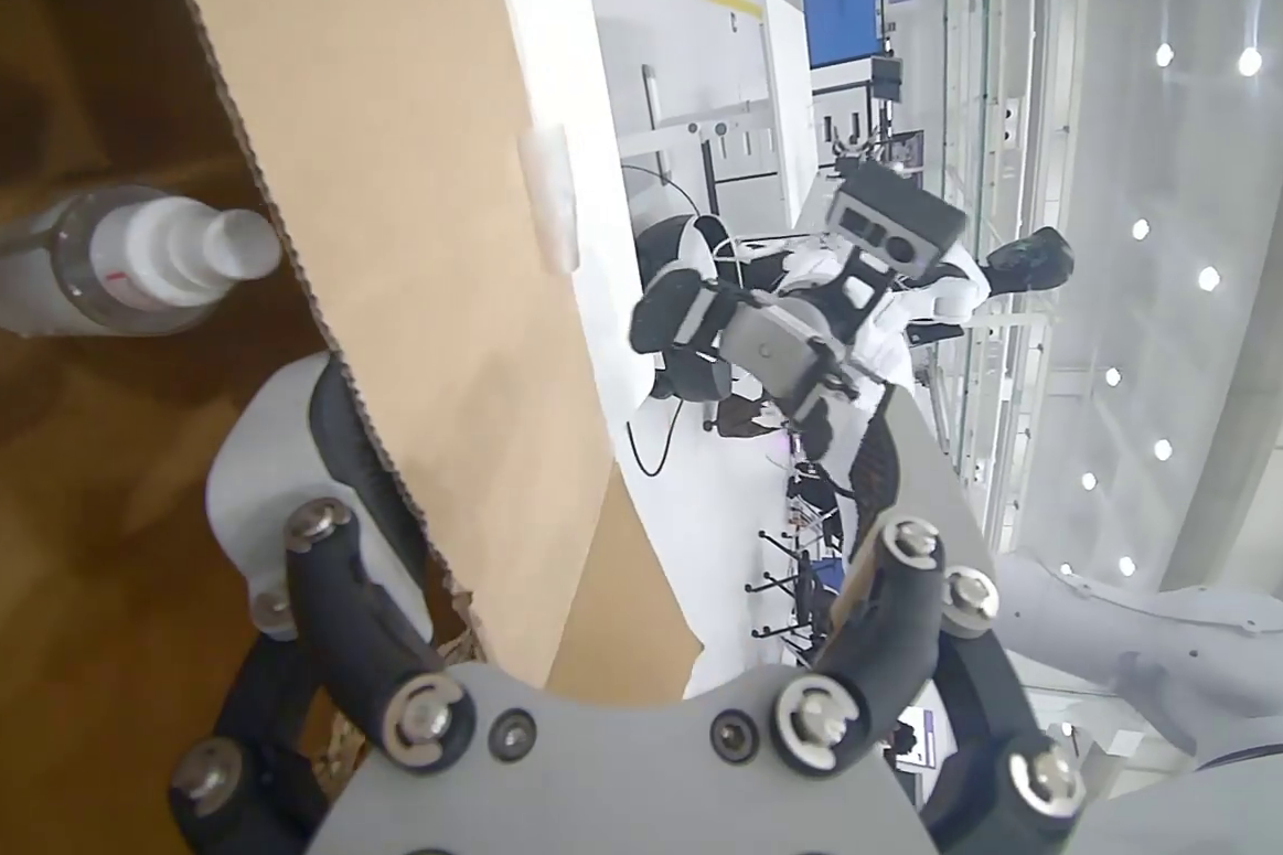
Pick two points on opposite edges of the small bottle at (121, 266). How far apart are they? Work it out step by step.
Real size ≈ 3.7 cm
Opposite edges: (121, 187), (122, 334)
Apparent size = √((122 - 121)² + (334 - 187)²) = 147 px
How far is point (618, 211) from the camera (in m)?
0.61
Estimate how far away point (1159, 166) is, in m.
4.51
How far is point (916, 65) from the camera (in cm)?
555.9
